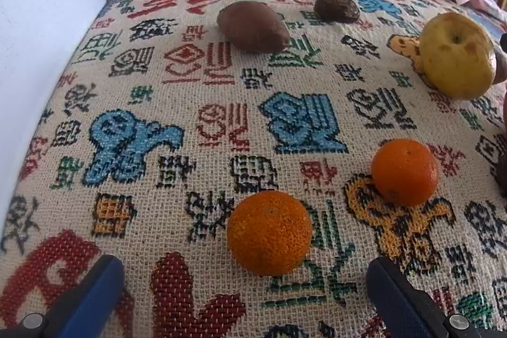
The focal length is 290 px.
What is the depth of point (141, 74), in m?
0.193
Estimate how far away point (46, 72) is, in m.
0.176
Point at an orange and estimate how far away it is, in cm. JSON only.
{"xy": [268, 233], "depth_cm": 9.7}
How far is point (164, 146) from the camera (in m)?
0.151
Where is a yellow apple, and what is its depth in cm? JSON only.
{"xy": [457, 53], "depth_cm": 14.8}
